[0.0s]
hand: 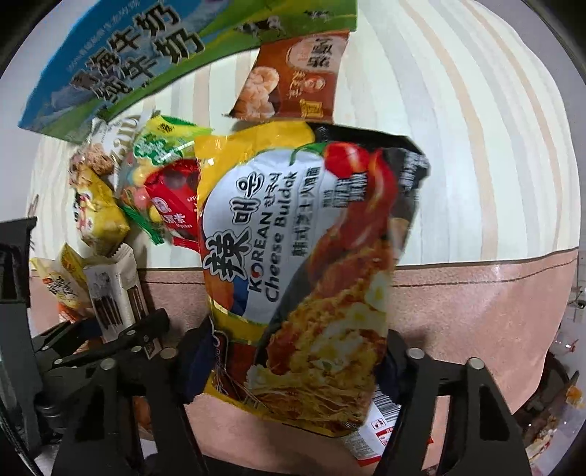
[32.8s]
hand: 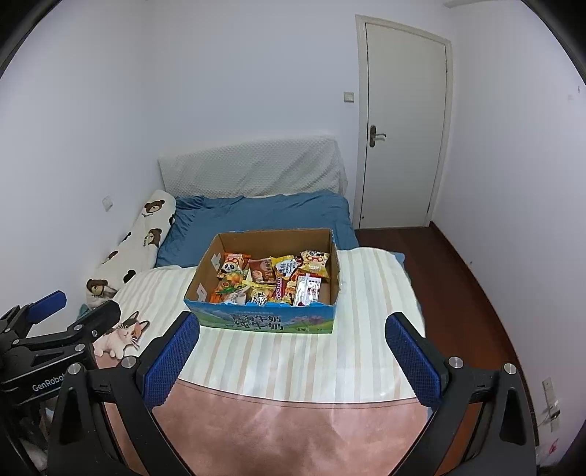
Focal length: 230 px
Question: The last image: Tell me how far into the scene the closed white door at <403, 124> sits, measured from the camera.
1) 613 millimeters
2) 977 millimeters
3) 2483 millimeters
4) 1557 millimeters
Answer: 4) 1557 millimeters

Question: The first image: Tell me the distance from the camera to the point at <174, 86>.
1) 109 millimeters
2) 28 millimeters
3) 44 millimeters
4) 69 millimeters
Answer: 1) 109 millimeters

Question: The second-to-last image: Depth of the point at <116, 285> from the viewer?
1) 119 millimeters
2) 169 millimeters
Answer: 1) 119 millimeters

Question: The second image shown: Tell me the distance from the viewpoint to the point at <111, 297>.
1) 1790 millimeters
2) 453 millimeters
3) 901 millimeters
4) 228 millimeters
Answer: 3) 901 millimeters

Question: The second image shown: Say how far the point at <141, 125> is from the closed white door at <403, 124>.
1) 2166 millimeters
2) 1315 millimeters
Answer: 1) 2166 millimeters

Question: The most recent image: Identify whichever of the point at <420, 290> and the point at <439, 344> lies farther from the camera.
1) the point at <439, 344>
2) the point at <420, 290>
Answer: 2) the point at <420, 290>

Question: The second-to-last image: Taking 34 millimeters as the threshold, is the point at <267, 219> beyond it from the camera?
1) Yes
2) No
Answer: 1) Yes

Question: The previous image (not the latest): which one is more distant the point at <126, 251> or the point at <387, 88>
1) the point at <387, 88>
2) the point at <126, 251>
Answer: 2) the point at <126, 251>

